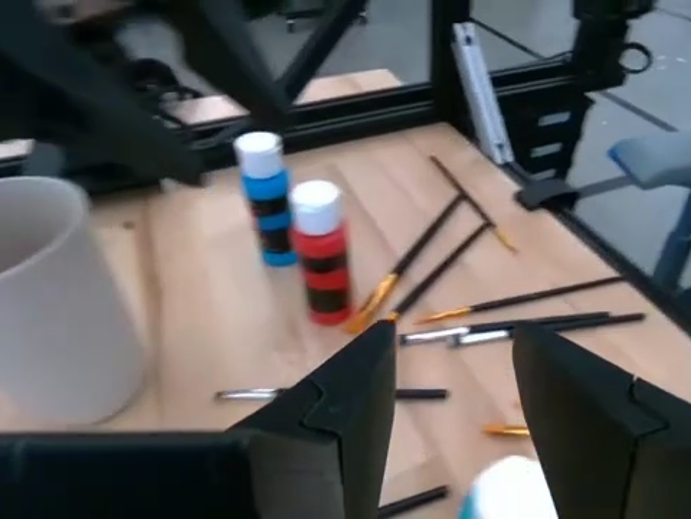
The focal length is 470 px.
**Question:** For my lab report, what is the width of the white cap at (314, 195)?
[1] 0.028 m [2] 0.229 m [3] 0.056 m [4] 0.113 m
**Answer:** [1] 0.028 m

